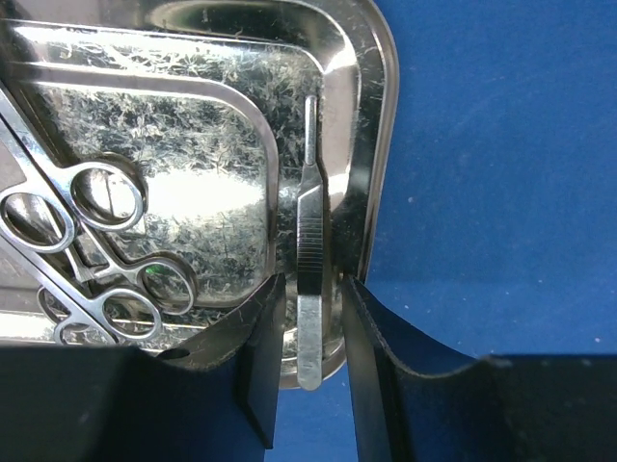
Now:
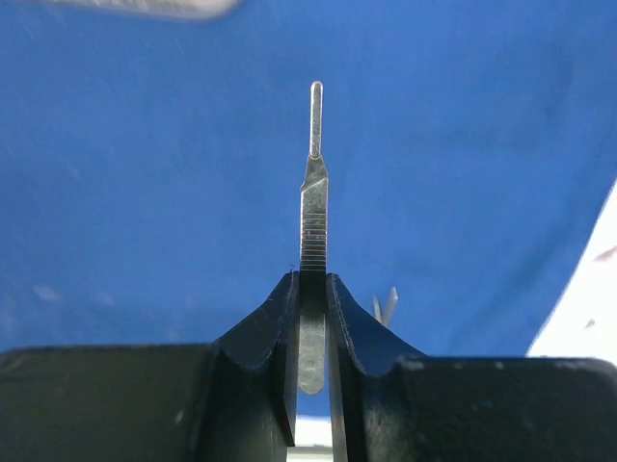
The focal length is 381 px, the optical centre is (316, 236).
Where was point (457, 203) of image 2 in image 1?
out of view
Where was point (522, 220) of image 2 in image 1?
out of view
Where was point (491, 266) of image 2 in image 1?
out of view
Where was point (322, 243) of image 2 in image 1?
moved
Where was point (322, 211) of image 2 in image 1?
moved
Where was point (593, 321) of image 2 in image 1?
out of view
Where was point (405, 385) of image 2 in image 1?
on the gripper
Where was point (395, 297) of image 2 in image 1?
out of view
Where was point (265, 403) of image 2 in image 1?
on the gripper
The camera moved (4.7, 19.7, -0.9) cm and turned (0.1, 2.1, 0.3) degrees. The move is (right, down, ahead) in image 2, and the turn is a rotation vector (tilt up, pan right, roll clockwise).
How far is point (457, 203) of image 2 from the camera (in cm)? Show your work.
In image 1: out of view, so can't triangulate
Depth ≈ 25.4 cm
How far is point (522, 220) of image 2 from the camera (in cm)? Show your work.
In image 1: out of view, so can't triangulate
Depth ≈ 26.0 cm
